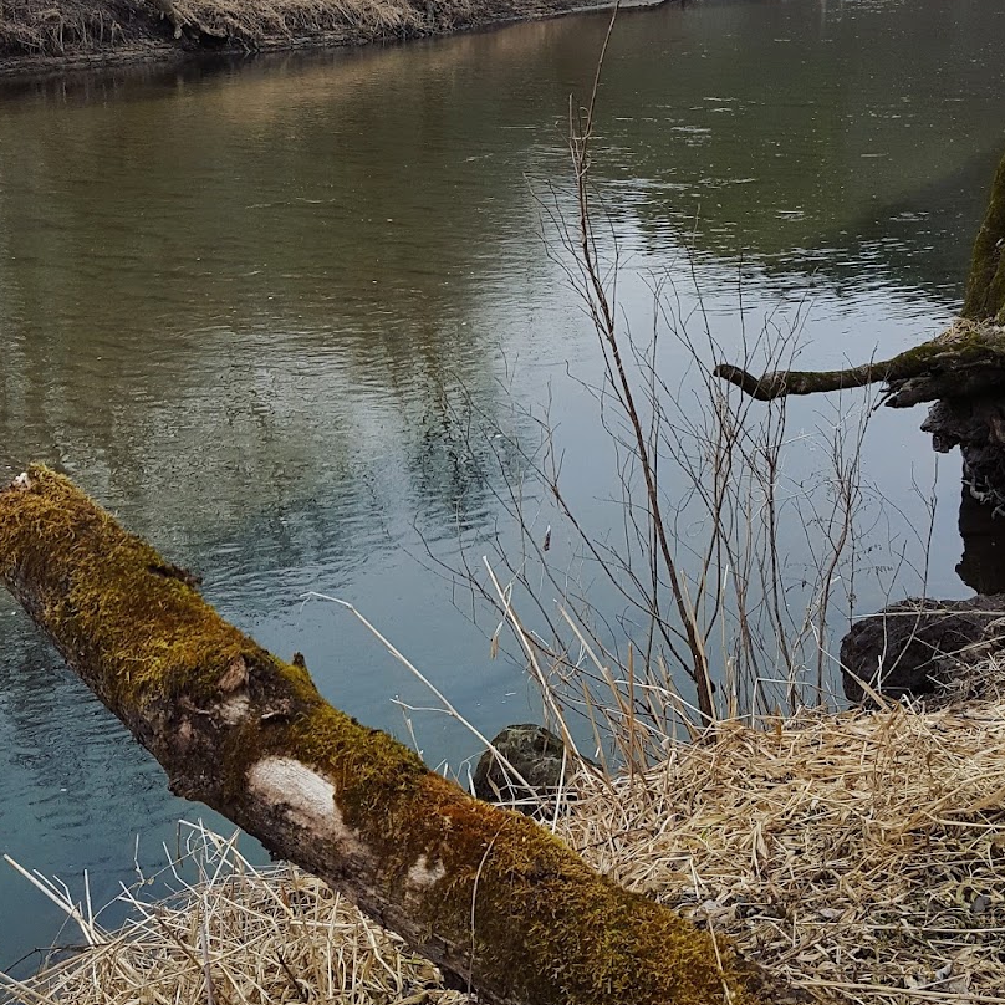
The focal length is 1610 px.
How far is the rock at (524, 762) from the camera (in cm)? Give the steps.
Opposite edges: (472, 771), (564, 771)
Physical size ≈ 25.0 cm
Apparent size = 564 − 472 = 92 px
Distance from the camera = focal length × physical size ÷ apparent size = 1610 × 25.0 ÷ 92 = 437.5 cm
